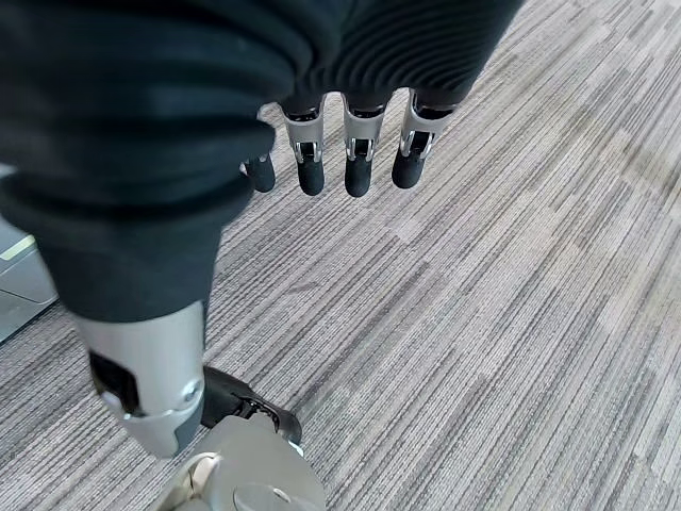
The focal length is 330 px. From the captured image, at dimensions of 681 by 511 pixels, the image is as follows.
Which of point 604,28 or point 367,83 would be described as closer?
point 367,83

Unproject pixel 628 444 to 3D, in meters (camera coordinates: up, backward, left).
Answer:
(-0.279, -0.531, -0.490)

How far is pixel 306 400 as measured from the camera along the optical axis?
1.626 feet

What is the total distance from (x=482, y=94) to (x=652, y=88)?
0.47 meters

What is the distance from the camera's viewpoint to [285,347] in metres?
0.52

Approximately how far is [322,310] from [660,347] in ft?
2.01

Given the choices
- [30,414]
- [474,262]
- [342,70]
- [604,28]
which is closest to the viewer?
[342,70]

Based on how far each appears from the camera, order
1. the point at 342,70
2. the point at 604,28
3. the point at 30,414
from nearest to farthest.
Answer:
the point at 342,70, the point at 30,414, the point at 604,28

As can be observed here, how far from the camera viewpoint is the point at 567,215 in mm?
672

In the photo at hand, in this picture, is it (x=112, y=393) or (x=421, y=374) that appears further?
(x=421, y=374)

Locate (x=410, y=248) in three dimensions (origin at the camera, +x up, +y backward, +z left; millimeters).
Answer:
(41, -604, -157)

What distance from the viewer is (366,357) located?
1.738 feet

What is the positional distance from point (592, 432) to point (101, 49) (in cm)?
72.9

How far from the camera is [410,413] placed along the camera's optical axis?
1.679 ft

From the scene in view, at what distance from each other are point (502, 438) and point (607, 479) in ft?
0.58

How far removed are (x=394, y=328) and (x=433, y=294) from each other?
0.10 m

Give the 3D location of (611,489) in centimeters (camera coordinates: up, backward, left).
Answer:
(-33.6, -50.7, -44.3)

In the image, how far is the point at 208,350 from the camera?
0.50 metres

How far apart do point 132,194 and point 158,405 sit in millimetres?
52

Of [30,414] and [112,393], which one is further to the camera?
[30,414]

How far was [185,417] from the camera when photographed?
0.285ft

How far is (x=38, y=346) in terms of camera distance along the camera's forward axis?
468 millimetres

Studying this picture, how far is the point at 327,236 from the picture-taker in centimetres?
58.9
